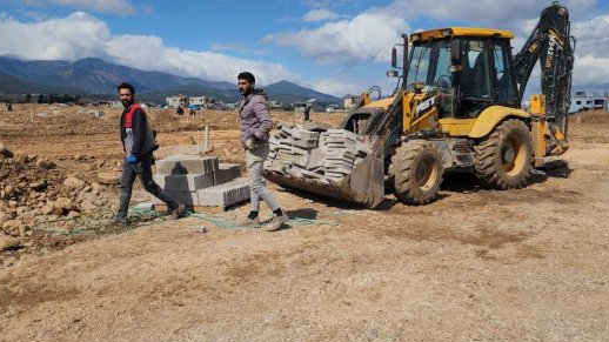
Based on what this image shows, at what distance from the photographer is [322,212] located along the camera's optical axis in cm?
776

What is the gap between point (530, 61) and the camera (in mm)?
11454

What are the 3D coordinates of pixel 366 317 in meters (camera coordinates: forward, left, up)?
(4.02, -0.49, -1.17)

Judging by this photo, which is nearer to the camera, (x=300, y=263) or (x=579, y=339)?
(x=579, y=339)

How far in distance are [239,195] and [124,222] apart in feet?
6.48

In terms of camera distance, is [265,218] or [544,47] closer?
[265,218]

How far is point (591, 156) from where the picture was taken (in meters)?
15.1

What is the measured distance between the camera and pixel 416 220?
23.9ft

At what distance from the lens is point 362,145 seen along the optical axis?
761 centimetres

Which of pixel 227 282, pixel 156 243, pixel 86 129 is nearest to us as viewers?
pixel 227 282

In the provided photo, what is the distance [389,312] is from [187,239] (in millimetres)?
3095

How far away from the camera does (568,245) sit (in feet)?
19.7

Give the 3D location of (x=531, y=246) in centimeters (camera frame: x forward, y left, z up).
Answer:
(600, -272, -90)

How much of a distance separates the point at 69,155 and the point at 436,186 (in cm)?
1102

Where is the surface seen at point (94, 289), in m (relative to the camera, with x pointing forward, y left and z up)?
(4.72, 1.96, -1.11)

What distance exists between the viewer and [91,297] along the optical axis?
4524mm

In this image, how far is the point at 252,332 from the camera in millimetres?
3815

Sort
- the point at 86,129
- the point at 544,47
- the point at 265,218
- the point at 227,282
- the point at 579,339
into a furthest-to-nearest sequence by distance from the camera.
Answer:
the point at 86,129 → the point at 544,47 → the point at 265,218 → the point at 227,282 → the point at 579,339

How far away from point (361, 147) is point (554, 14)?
276 inches

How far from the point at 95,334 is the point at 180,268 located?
1438mm

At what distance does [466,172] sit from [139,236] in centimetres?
589

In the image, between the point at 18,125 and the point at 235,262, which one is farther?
the point at 18,125

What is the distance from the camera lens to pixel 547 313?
13.5 ft
